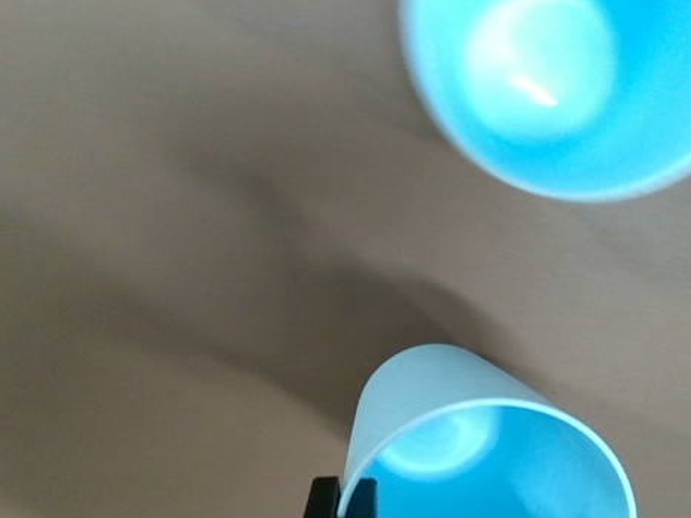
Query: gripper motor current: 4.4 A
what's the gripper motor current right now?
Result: 4.4 A
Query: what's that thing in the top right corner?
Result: a blue cup
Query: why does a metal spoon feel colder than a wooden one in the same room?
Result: metal conducts heat away from your hand faster than wood does.
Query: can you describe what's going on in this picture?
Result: the camera is looking down at a plain brownish surface with two light blue cups on the right side, both cut off by the frame. soft shadows stretch across the surface, and a bit of something black pokes in at the bottom edge.
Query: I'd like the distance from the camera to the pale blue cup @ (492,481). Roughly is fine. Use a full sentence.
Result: The z-distance from the camera to the pale blue cup @ (492,481) is 21 centimetres.
